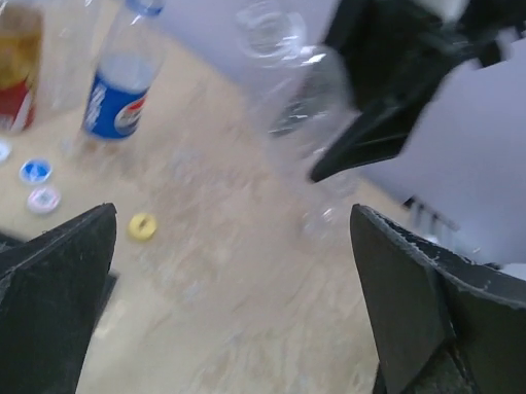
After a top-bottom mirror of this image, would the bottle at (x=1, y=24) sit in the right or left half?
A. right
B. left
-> B. left
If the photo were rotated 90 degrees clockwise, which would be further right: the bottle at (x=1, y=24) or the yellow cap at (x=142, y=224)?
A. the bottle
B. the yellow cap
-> A. the bottle
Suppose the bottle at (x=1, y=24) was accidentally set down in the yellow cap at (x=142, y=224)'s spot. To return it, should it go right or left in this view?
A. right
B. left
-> B. left
